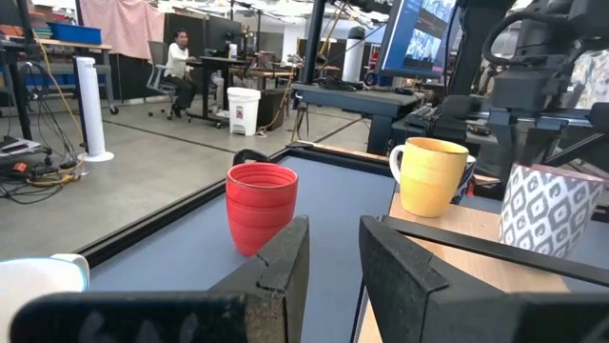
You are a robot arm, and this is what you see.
With x increasing rightward in the image, would sorting the list [the grey-patterned mug near (553,194), the red mug near (248,212)] by ascending x leave it unchanged?
No.

Suppose the yellow mug near (434,157) was accidentally set down in the red mug near (248,212)'s spot. To return it, should it go right or left in this view?
Right.

If you walked around to the far side and faced the camera, would the grey-patterned mug near (553,194) be on your left or right relative to the yellow mug near (434,157)?
Left.

